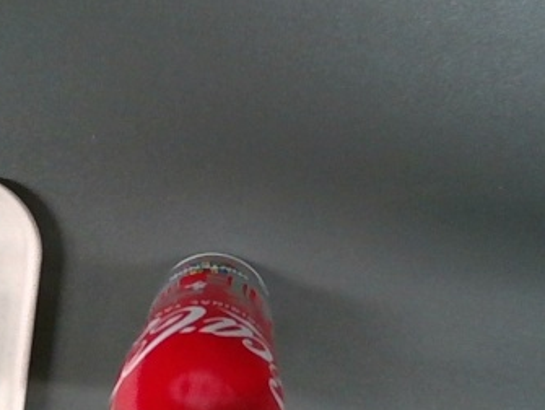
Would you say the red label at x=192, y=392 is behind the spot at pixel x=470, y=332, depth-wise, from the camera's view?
No.
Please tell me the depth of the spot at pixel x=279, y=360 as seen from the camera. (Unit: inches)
About 11.4 inches.
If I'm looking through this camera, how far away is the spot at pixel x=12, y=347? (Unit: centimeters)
About 27.8 centimeters.
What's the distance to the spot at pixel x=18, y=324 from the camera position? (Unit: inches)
About 10.9 inches.
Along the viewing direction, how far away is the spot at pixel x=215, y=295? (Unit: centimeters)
About 21.4 centimeters.
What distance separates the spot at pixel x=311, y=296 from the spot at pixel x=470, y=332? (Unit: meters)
About 0.076 meters.
